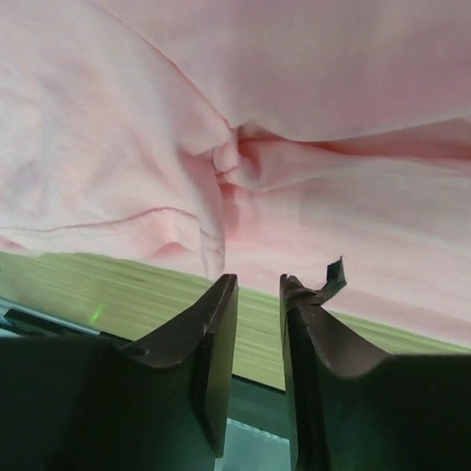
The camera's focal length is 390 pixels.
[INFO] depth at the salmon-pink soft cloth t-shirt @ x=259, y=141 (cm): 14.5
